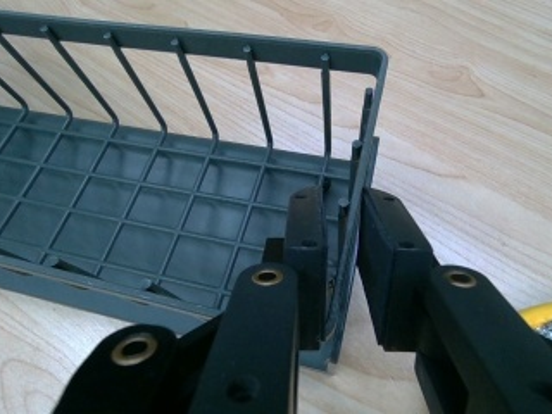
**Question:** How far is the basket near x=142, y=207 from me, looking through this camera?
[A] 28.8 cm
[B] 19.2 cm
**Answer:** B

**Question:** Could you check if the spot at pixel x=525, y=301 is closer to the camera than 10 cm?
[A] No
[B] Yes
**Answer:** A

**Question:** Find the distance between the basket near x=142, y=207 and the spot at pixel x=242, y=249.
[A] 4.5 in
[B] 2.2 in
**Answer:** B

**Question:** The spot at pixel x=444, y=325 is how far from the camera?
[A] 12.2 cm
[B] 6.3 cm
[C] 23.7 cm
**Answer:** B

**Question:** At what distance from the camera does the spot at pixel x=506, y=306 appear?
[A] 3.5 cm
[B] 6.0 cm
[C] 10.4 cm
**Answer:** B

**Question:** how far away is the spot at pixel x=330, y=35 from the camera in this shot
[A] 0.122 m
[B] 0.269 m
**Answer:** B

